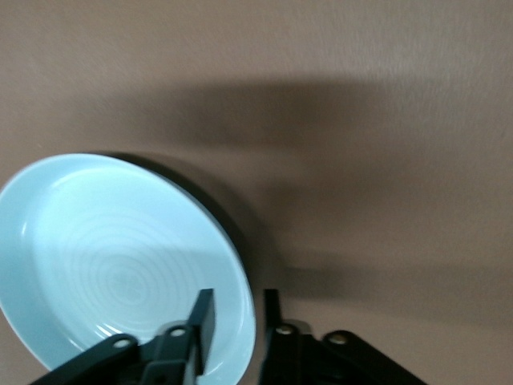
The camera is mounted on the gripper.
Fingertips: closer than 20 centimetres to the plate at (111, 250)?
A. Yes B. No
A
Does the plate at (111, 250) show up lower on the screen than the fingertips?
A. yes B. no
B
